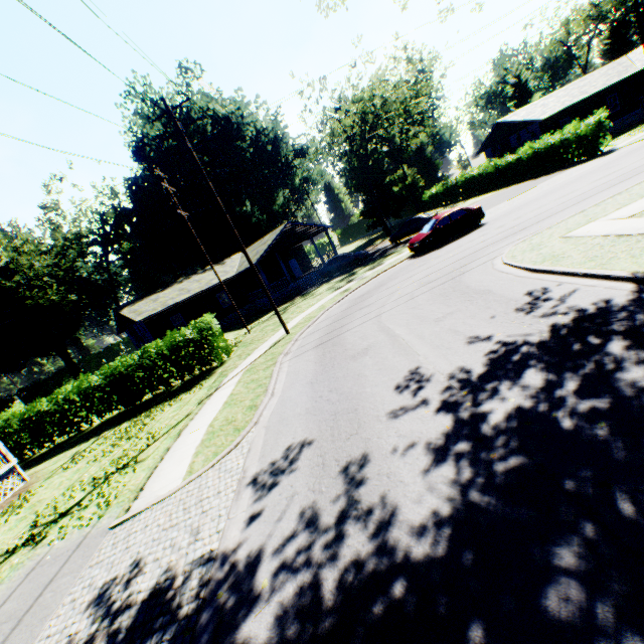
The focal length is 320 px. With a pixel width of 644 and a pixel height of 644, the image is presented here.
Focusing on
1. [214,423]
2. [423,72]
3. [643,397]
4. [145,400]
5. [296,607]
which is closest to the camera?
[296,607]

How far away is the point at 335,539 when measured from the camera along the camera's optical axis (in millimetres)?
4250

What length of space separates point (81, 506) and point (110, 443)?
5039 mm

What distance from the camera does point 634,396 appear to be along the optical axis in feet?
13.7

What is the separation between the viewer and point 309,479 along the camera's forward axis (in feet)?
18.4

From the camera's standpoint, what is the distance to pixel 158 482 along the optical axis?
8000 millimetres

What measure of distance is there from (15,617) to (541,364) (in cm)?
1051

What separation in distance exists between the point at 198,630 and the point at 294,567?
133 cm

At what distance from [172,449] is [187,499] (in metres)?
3.25

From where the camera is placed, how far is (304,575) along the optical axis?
13.1ft

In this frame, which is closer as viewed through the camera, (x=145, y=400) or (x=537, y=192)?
(x=145, y=400)

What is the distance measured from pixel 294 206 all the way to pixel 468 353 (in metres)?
74.6

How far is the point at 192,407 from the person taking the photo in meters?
13.0

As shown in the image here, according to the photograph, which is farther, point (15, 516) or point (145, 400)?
point (145, 400)

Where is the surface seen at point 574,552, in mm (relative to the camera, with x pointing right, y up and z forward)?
(2329, -2133, 2975)

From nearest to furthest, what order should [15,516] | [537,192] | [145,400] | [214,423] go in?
[214,423] → [15,516] → [145,400] → [537,192]

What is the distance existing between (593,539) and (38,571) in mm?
10120

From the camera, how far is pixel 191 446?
9.10 m

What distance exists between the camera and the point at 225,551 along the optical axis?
16.2 feet

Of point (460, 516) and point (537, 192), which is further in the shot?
point (537, 192)

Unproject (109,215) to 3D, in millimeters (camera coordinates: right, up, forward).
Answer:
(-26169, 13054, 39594)

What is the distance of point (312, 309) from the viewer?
65.7 feet

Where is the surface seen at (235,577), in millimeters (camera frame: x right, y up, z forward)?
(-1183, -3506, 4426)
